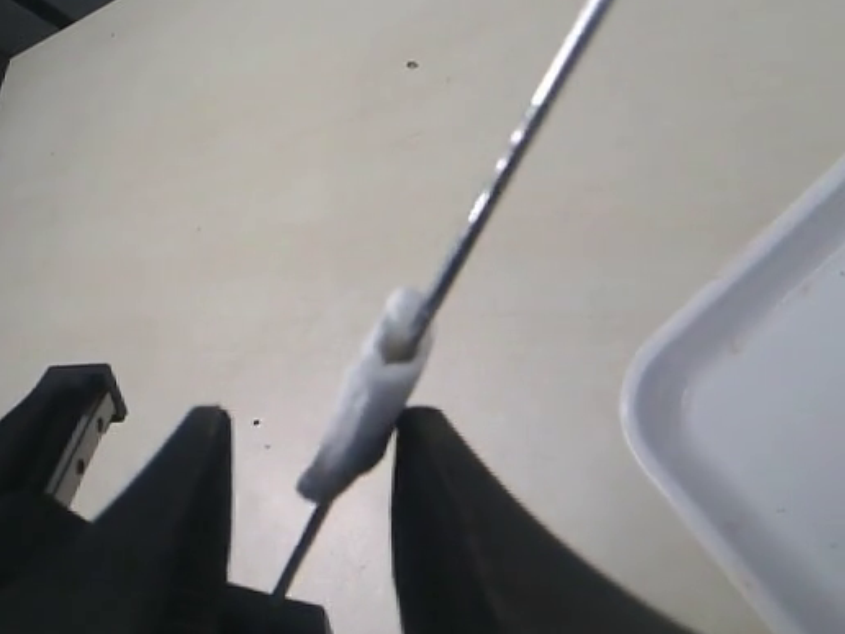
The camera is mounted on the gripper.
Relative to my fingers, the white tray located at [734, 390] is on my right.
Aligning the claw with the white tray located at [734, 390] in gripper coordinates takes 136 millimetres right and 62 millimetres down.
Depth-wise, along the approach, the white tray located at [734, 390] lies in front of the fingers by 126 millimetres.
